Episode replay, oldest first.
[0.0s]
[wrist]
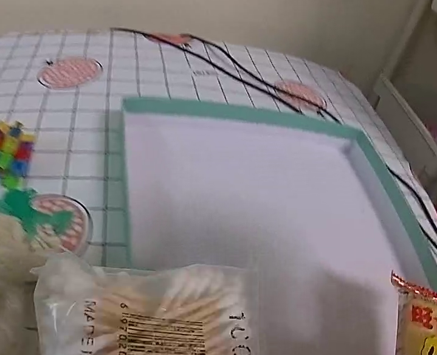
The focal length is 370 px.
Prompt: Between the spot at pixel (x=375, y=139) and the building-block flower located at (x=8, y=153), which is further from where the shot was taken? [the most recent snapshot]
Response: the spot at pixel (x=375, y=139)

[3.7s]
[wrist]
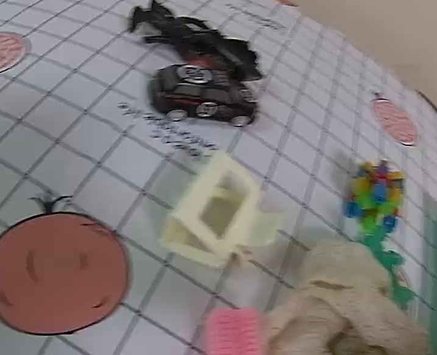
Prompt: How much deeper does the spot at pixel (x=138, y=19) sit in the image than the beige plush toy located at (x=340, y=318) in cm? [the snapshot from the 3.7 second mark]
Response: 10.4 cm

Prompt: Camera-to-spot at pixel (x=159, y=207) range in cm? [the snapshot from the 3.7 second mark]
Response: 19.9 cm

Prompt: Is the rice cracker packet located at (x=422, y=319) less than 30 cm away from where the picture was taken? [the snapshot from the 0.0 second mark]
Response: yes

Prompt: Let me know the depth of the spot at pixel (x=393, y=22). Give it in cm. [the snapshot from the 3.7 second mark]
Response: 44.4 cm

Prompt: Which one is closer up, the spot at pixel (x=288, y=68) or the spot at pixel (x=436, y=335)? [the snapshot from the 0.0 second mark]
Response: the spot at pixel (x=436, y=335)

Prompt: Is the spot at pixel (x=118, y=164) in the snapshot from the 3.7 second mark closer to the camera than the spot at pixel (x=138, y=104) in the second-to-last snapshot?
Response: yes

